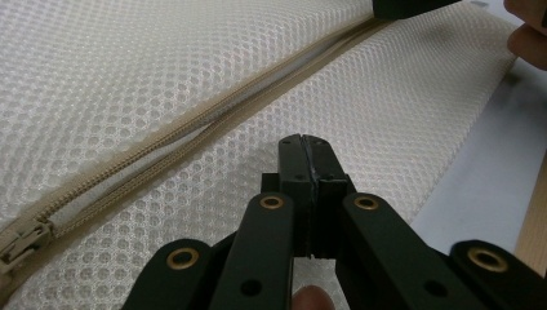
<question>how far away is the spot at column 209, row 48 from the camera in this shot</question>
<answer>137 mm, roughly.</answer>
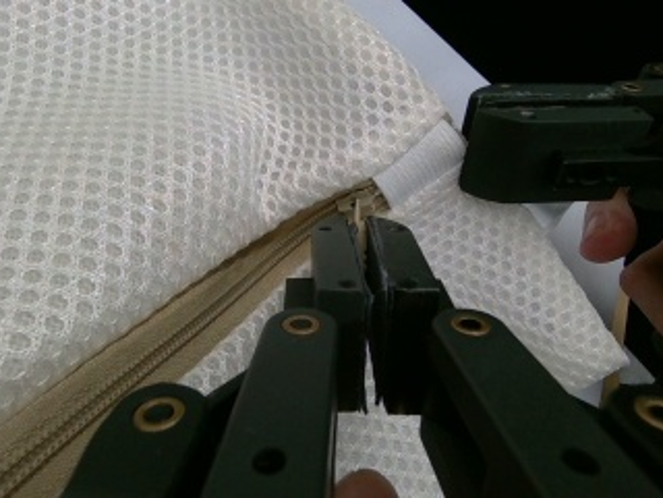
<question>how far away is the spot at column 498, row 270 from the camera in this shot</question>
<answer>134 mm, roughly.</answer>
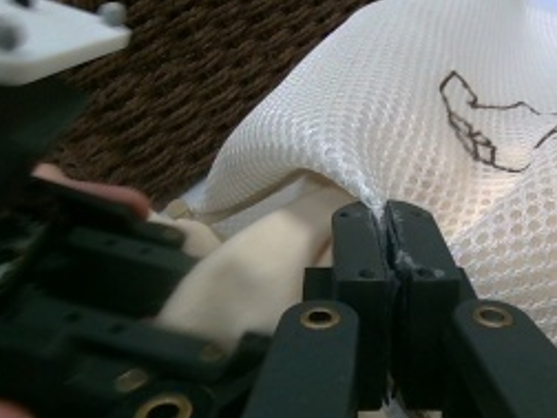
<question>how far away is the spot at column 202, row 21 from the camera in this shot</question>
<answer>282 mm, roughly.</answer>
